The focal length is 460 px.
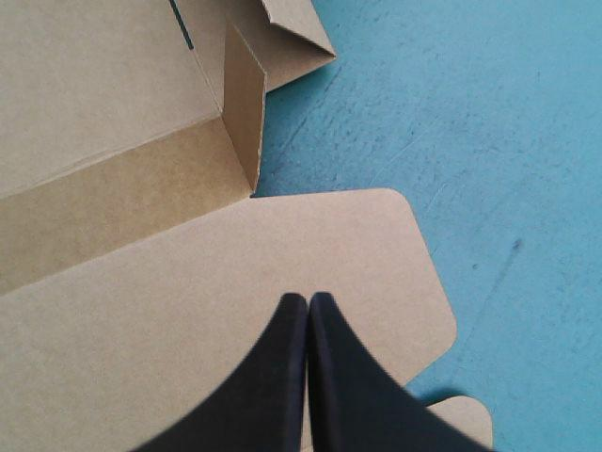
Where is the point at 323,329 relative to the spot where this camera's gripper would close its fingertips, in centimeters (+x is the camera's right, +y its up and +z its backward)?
(0.4, 0.6, 2.5)

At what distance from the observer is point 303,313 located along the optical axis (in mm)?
105

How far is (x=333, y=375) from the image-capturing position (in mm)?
81

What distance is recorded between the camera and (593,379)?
1.142ft

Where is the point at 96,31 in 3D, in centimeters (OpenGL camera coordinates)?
(-16.9, 14.3, -38.9)

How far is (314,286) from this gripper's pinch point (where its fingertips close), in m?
0.23

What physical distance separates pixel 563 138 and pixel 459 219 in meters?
0.11

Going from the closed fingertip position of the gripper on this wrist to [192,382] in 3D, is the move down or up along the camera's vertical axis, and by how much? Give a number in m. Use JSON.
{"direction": "down", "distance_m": 0.097}

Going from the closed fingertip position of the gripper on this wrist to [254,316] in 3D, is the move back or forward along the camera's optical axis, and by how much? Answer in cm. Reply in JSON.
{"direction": "forward", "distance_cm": 22.4}

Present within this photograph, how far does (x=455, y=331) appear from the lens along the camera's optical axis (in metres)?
0.35

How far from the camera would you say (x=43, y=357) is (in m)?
0.34

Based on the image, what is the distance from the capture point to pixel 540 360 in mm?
350

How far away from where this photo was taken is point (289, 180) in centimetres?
37.0

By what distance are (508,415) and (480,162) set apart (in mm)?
191

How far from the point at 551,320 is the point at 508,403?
70 mm

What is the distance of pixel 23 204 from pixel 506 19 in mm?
420

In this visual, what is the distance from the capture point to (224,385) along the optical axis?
3.00 inches

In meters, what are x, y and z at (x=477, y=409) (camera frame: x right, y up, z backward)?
(0.130, -0.150, -0.343)

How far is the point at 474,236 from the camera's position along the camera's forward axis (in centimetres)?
36.4

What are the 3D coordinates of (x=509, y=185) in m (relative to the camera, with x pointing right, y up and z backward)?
(0.166, 0.015, -0.372)

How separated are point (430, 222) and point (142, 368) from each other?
24.2 centimetres

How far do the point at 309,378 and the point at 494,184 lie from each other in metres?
0.31
